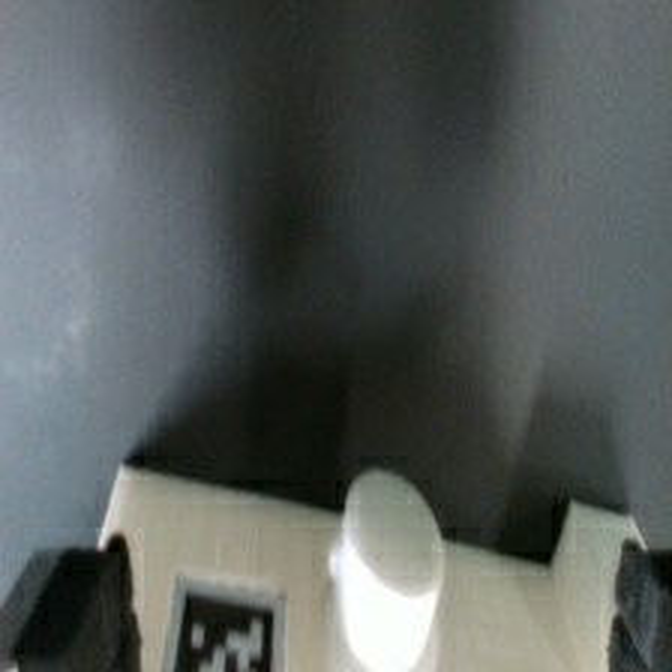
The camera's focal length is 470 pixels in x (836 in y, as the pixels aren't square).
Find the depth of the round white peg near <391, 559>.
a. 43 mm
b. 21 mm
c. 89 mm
c

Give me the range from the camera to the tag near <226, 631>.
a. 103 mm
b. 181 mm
a

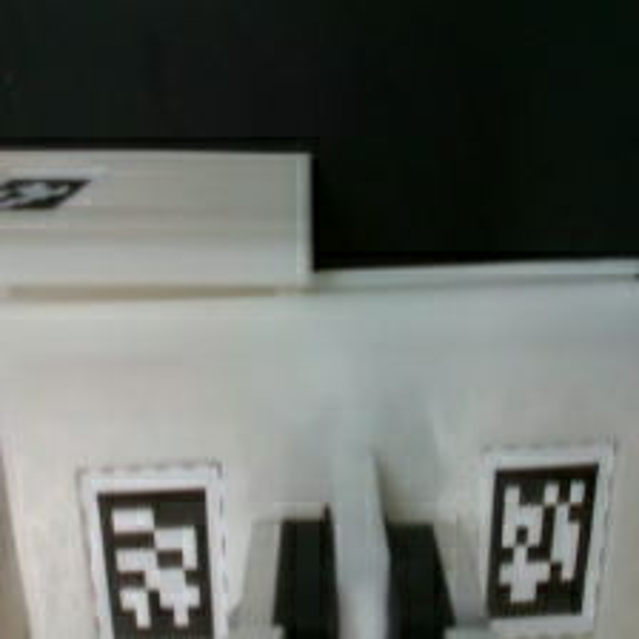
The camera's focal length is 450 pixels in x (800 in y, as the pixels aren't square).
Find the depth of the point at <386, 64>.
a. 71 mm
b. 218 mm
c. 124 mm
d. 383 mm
c

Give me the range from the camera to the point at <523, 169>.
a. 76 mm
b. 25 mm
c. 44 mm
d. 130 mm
d

